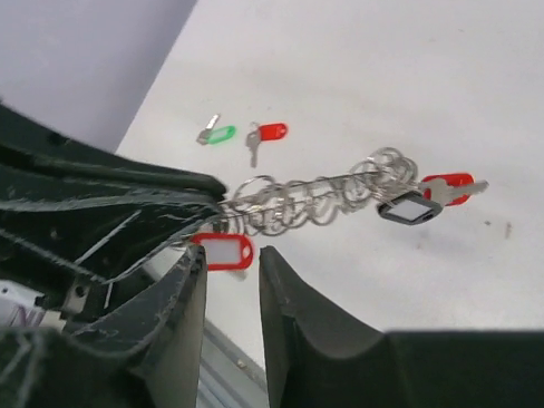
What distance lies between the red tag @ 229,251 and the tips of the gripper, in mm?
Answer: Approximately 43 mm
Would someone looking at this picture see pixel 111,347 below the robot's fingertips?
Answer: Yes
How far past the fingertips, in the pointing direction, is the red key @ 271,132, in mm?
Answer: Approximately 348 mm
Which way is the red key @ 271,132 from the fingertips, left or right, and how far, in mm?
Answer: 45 mm to the right
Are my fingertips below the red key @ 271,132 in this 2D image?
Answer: Yes
